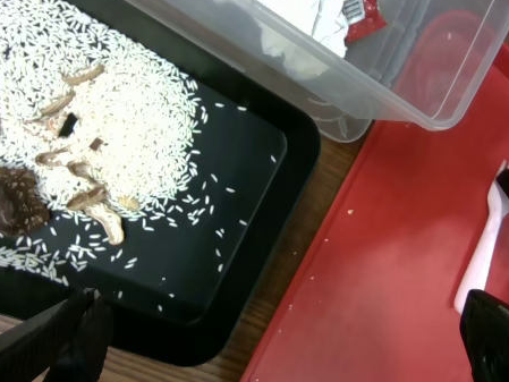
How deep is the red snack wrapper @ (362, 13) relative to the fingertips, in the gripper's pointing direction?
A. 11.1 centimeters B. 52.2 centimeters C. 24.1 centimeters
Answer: C
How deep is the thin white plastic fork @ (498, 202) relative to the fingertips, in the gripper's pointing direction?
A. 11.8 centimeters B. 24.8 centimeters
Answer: B
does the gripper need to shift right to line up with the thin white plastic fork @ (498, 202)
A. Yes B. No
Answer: A
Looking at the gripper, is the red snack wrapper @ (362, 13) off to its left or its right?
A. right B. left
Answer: A
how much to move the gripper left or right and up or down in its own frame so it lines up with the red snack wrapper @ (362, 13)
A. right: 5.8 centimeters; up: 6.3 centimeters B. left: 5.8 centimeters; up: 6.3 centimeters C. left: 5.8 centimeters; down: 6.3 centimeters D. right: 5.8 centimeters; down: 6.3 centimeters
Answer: A
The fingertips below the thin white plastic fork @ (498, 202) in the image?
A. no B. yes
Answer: B
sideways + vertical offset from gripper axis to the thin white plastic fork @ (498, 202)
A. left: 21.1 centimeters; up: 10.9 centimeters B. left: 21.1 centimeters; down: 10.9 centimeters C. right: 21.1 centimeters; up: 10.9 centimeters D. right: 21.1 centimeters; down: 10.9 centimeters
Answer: D
